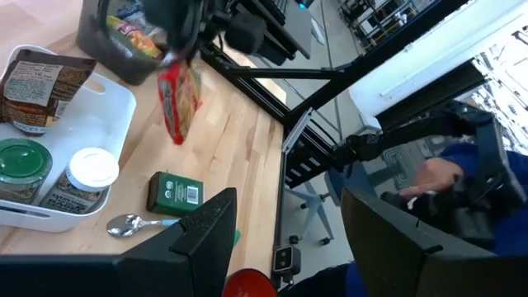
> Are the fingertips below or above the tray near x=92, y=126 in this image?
below
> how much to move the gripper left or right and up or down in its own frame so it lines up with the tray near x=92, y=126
left: 27.2 centimetres; down: 4.6 centimetres
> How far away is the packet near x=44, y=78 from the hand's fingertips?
34.3 centimetres
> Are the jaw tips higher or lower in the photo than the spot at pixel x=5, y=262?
higher
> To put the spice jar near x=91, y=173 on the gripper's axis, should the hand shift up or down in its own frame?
down
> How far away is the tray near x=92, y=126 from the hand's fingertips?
40.0 centimetres
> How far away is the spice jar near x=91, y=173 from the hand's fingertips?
23.8 centimetres
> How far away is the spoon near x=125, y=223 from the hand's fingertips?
33.3 centimetres
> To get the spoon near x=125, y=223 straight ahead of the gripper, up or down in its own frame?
down
